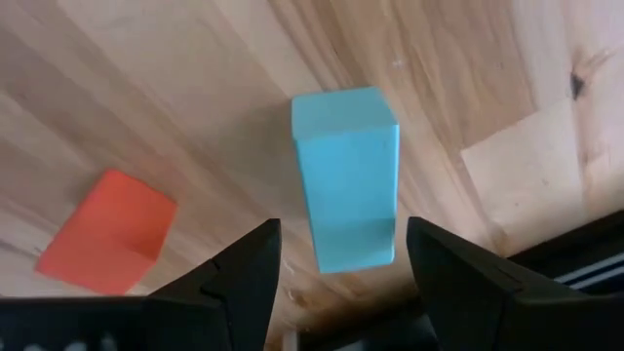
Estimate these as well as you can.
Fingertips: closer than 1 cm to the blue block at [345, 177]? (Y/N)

N

